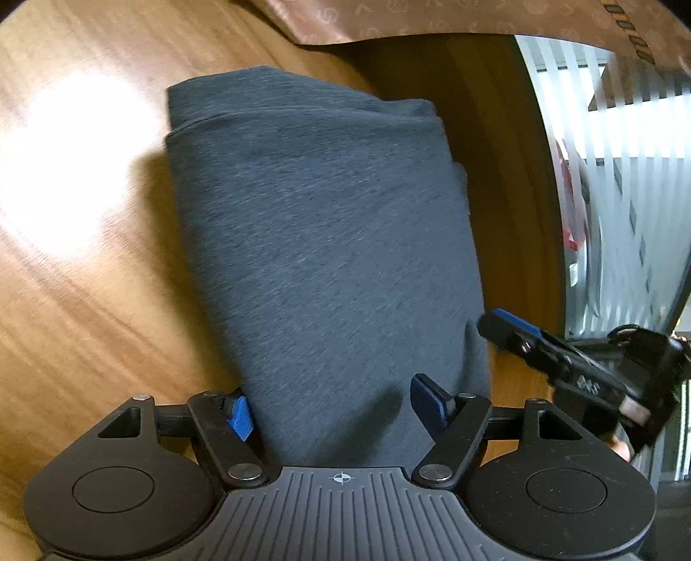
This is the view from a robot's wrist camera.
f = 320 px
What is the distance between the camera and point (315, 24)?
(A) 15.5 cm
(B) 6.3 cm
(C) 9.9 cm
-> A
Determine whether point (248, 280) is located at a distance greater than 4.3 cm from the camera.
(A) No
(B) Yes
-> B
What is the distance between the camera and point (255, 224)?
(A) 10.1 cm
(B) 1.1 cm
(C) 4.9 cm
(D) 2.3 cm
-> A
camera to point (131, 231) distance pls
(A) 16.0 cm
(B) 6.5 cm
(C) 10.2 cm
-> C
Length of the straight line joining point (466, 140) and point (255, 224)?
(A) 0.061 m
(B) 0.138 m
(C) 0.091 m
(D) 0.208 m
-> D
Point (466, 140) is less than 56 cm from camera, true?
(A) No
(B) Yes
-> B
